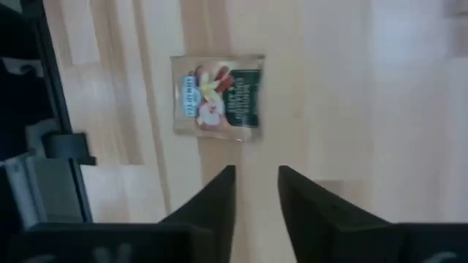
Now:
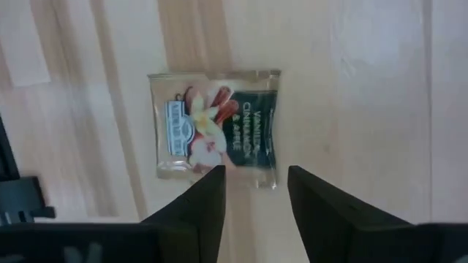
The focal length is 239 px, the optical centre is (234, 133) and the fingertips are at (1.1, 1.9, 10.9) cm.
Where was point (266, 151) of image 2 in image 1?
[253, 114]
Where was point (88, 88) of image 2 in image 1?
[126, 66]
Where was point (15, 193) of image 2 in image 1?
[67, 146]
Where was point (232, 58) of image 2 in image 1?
[231, 45]
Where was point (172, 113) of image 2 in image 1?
[187, 85]
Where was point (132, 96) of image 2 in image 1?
[158, 72]
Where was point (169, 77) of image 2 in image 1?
[185, 58]
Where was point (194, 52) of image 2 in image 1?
[204, 41]
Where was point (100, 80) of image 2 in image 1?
[136, 61]
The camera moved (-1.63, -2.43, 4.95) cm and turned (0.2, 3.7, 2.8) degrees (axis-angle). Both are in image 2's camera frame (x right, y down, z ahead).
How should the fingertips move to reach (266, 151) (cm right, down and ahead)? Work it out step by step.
Same point in image 1: (253, 114)
Lens distortion: small
Without the rotation = (253, 114) rotated by (-0.2, -3.7, -2.8) degrees = (237, 114)
Shift in y = 114 - 151 = -37 px
Pixels from centre = 114 - 133 = -19 px
Depth = (focal length * move down - pixels from centre * move ahead) / shift = (239 * (-2.43) - (-19) * 4.95) / (-37) = (-580.77 - (-94.05)) / (-37) = -486.72 / (-37) = 13.2 cm
Right of the camera = (x - centre x) * depth / focal length = (266 - 234) * 13.2 / 239 = 1.8 cm
Down from the camera = (y - centre y) * depth / focal length = (151 - 133) * 13.2 / 239 = 1.0 cm
From the fingertips = (right, down, depth) - fingertips = (1.8, 1.0, 13.2) - (1.1, 1.9, 10.9) = (0.7, -0.9, 2.3) cm
If I closed now, would that point be between the fingertips? no
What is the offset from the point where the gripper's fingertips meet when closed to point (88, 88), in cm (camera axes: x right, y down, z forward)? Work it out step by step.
Same point in image 1: (126, 66)
Lens distortion: small
Without the rotation = (126, 66) rotated by (-0.2, -3.7, -2.8) degrees = (104, 71)
Shift in y = 71 - 88 = -17 px
Pixels from centre = 71 - 133 = -62 px
Depth = (focal length * move down - pixels from centre * move ahead) / shift = (239 * (-2.43) - (-62) * 4.95) / (-17) = (-580.77 - (-306.9)) / (-17) = -273.87 / (-17) = 16.1 cm
Right of the camera ≈ -10.0 cm
Down from the camera ≈ -3.1 cm
From the fingertips = (right, down, depth) - fingertips = (-10.0, -3.1, 16.1) - (1.1, 1.9, 10.9) = (-11.1, -5.0, 5.2) cm
If I closed now, would that point be between the fingertips? no
